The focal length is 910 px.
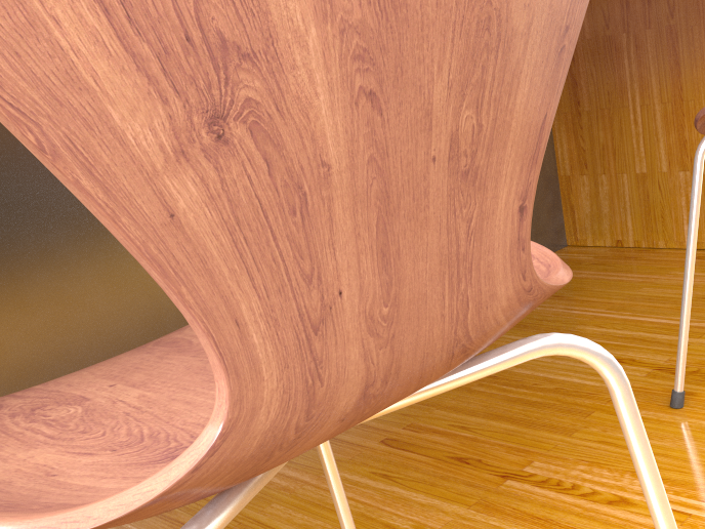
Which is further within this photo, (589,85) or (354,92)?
(589,85)

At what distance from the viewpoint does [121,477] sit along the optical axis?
15.3 inches

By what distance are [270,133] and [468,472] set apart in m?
0.89

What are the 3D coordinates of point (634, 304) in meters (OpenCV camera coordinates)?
(0.51, 0.07, 1.64)

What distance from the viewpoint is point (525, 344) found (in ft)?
1.56

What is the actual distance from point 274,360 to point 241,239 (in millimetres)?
49

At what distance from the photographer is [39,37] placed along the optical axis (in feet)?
0.84

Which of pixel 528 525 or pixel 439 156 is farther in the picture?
pixel 528 525

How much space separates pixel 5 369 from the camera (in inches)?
49.8

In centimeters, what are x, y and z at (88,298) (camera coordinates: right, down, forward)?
(-39, 5, 134)

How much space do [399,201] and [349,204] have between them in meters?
0.03

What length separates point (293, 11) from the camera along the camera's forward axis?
1.00 feet

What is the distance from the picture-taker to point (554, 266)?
50 cm

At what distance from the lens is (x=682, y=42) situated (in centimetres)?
181

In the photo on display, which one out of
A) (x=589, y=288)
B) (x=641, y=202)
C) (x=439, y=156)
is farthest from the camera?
(x=641, y=202)

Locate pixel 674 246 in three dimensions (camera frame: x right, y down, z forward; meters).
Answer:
(0.69, -0.04, 1.94)

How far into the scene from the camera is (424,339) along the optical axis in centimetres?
39

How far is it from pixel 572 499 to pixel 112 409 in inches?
26.7

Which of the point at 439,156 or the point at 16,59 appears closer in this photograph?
the point at 16,59

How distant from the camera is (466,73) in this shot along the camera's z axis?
37cm

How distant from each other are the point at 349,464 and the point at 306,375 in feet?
2.95

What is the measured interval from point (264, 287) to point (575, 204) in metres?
1.86

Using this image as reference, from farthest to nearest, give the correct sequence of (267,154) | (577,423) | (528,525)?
(577,423) → (528,525) → (267,154)
